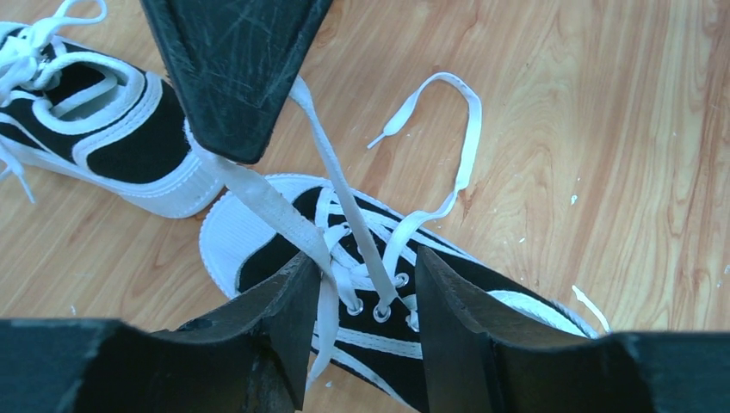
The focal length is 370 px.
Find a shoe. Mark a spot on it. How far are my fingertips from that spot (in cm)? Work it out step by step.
Where the fingertips would meet: pixel (368, 253), depth: about 14.9 cm
Shoe: pixel (254, 234), depth: about 20.8 cm
Forward = object depth - fingertip depth = 20.8 - 14.9 = 5.9 cm
Right of the fingertips: about -6.4 cm
Down from the fingertips: about -0.4 cm
Total distance = sqrt(forward^2 + right^2 + down^2) = sqrt(5.9^2 + (-6.4)^2 + (-0.4)^2) = 8.7 cm
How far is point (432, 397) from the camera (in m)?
0.103
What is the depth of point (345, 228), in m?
0.203
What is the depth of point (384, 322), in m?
0.165
